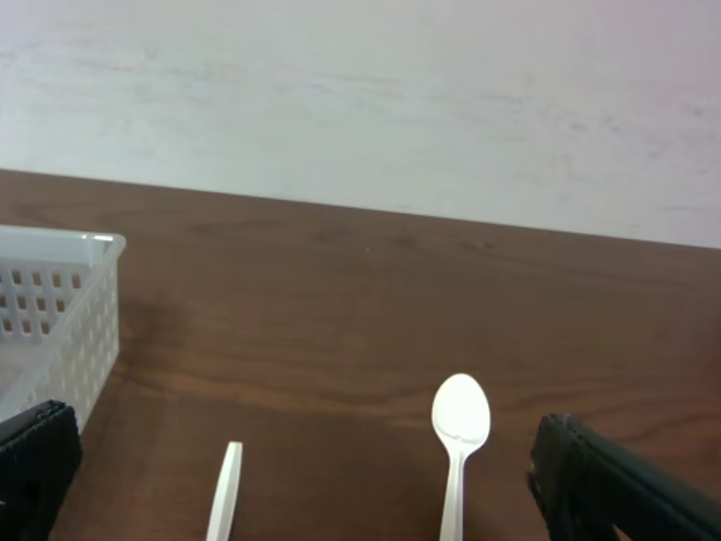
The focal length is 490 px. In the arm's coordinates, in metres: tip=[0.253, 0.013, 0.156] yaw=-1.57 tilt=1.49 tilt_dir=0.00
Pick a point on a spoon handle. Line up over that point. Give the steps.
Spoon handle: pixel (226, 489)
Spot straight below the gripper: below the image
Error right in the image ≈ -0.037 m
Error up in the image ≈ 0.112 m
Image right, in the arm's axes = (cos(yaw), sin(yaw)) = (cos(-1.57), sin(-1.57)) = (0.001, -1.000)
Image up, in the arm's axes = (-sin(yaw), cos(yaw)) = (1.000, 0.001)
Move = error right × image right + error up × image up = -0.037 × (0.001, -1.000) + 0.112 × (1.000, 0.001) = (0.112, 0.037) m
Goal = tip + move = (0.253, 0.013) + (0.112, 0.037) = (0.365, 0.050) m
Length of the move = √(0.112² + 0.037²) = 0.118 m
Lined up before the move (within 0.02 m)? 0.118 ≥ 0.02, so no
